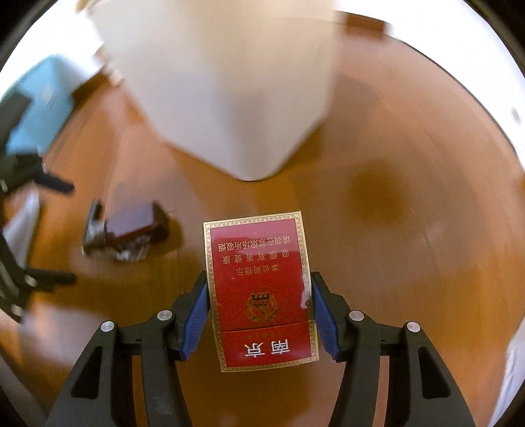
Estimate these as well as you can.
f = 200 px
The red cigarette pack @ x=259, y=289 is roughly 0.055 m across.
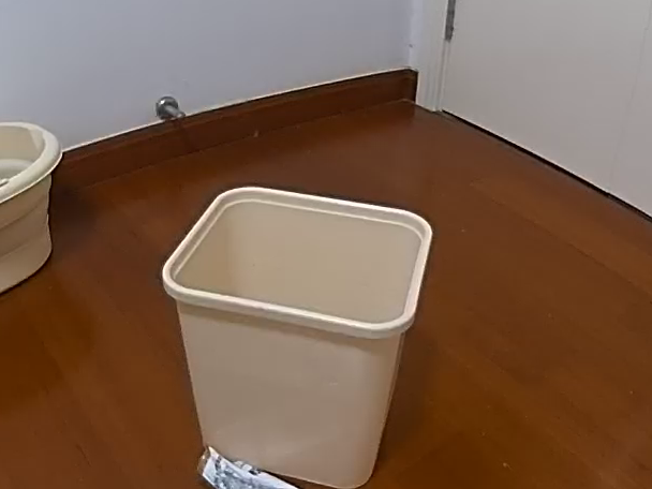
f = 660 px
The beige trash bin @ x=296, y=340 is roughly 0.218 m across.
